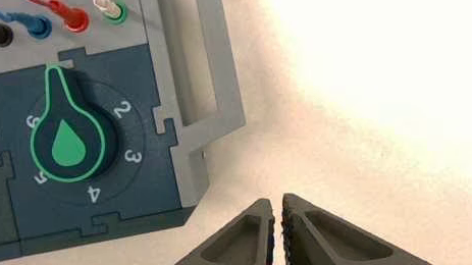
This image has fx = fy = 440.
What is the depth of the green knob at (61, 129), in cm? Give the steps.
True size ≈ 4.0 cm
Edge pixels: (32, 154), (88, 107)
Apparent size = √((88 − 32)² + (154 − 107)²) = 73 px
Depth = focal length × true size / apparent size = 440 × 4.0 / 73 = 24.1 cm
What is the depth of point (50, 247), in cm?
25.8
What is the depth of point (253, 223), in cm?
11.1
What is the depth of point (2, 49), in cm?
25.3
